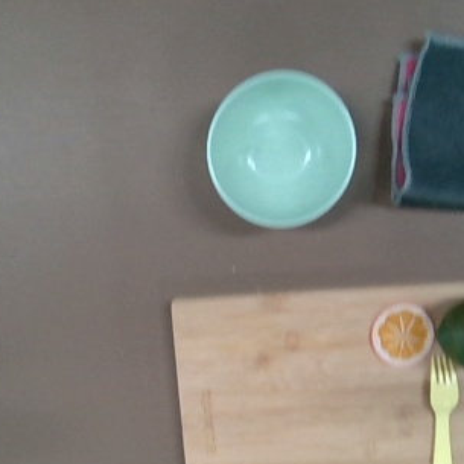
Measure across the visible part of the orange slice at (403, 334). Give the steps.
Real size: about 5.7 cm
Endpoints: (403, 305), (403, 365)
Size in pixels = 365 - 305 = 60 px
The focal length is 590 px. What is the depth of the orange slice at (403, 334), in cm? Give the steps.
Depth = focal length * real size / size in pixels = 590 * 5.7 / 60 = 56.0 cm
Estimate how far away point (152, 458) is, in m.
0.598
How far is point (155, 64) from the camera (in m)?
0.519
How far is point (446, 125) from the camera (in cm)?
49.7
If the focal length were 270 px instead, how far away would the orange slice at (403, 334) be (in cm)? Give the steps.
Depth = focal length * real size / size in pixels = 270 * 5.7 / 60 = 25.6 cm
